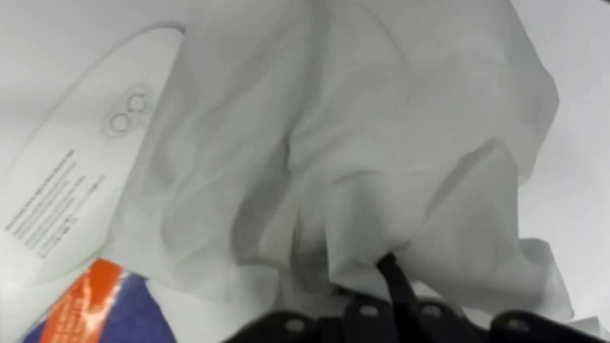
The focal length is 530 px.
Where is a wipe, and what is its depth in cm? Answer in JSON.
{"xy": [357, 103], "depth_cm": 15.1}
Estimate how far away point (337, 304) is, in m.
0.147
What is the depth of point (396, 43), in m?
0.150
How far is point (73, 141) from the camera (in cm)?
26.5
